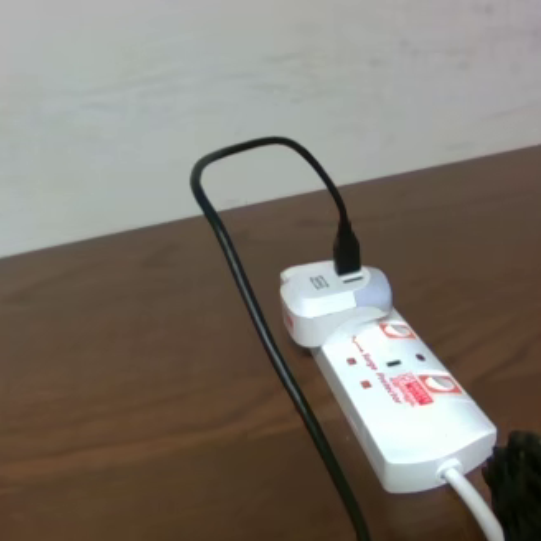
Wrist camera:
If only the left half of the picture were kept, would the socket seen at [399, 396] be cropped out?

Yes

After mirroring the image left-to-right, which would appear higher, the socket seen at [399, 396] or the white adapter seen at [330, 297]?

The white adapter

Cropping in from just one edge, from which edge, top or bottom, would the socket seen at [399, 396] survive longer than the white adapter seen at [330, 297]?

Top

